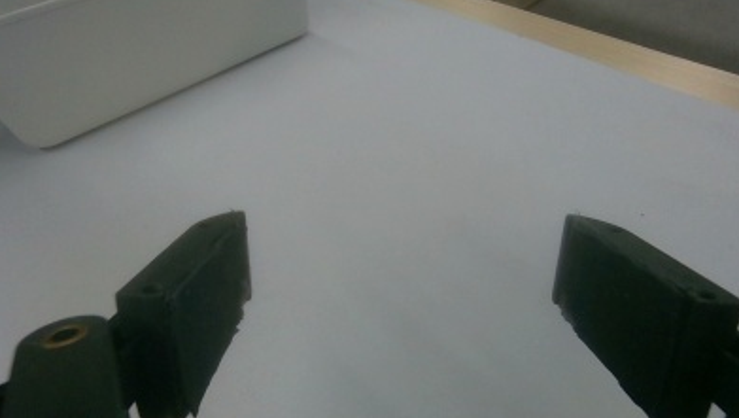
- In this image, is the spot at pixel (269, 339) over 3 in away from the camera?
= Yep.
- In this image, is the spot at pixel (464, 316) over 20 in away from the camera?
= Nope.
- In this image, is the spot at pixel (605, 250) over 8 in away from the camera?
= Nope.
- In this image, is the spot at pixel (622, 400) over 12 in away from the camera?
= Nope.
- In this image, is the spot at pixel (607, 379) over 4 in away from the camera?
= Yep.
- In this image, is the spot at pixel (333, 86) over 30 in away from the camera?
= Nope.
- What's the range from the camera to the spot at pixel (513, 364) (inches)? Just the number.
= 7.3
